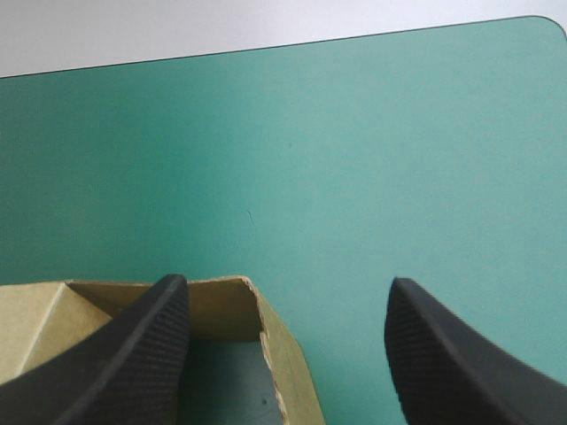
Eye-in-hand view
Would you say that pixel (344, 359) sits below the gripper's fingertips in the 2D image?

yes

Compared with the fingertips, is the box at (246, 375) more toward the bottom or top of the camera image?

bottom

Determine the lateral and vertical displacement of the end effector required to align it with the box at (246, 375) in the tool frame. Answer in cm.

3.3 centimetres to the left, 21.2 centimetres down

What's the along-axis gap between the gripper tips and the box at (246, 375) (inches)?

7.8 inches

